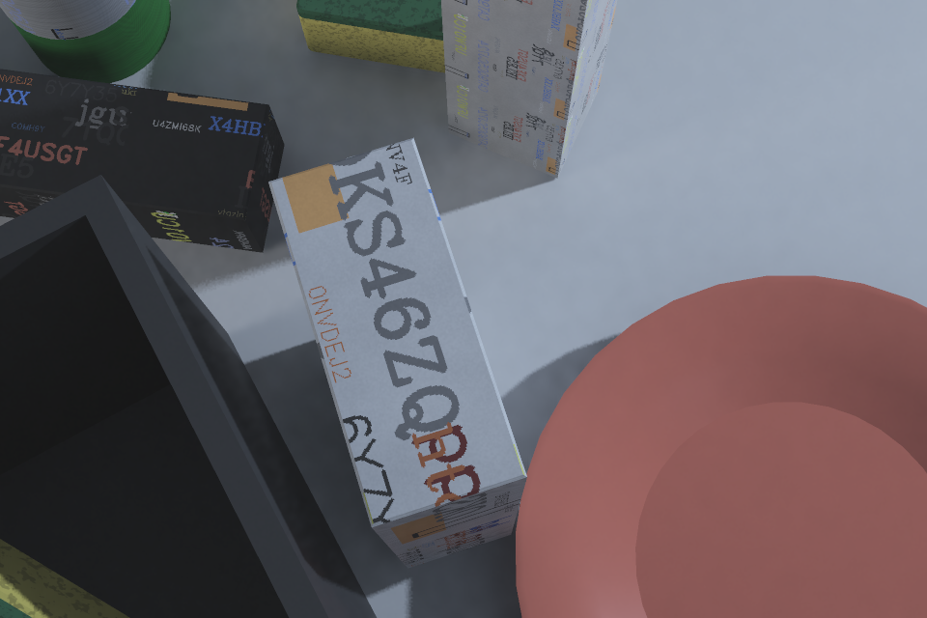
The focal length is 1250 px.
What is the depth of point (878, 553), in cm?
46.0
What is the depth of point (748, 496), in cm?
46.6
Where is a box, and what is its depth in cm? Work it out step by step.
Location: (402, 353)
Opposite edges: (327, 378), (478, 331)
Span in the image = √((478 − 327)² + (378 − 331)²) = 158 px
Actual span ≈ 4.0 cm
Distance = focal length × actual span ÷ span in the image = 1250 × 4.0 ÷ 158 = 31.6 cm
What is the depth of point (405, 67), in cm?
51.8
